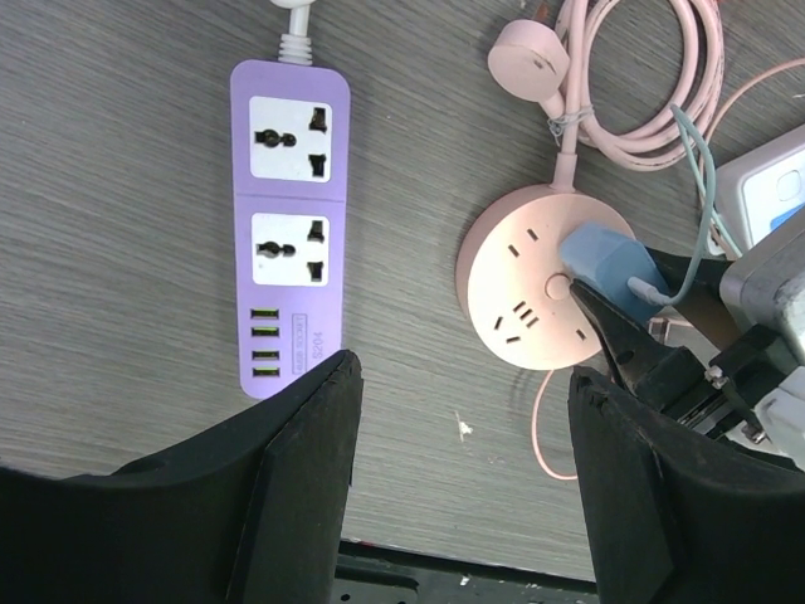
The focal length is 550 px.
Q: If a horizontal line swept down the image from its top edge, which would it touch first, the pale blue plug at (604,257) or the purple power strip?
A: The purple power strip.
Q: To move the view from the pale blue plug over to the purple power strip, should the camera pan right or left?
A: Left.
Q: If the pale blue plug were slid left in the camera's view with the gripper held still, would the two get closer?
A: Yes.
